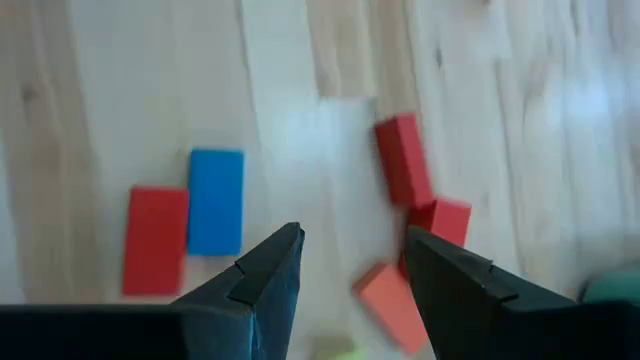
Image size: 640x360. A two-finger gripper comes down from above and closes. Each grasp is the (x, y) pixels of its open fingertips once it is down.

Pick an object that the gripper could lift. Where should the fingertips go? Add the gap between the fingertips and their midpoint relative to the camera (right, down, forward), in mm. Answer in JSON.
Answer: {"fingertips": [[108, 223], [259, 222]], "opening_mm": 83, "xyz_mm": [-80, 23, 190]}

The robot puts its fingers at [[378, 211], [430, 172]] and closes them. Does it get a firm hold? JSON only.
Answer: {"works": true}

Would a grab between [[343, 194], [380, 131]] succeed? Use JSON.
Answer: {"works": false, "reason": "finger_hits_object"}

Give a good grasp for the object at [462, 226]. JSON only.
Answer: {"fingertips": [[380, 215], [430, 168]]}

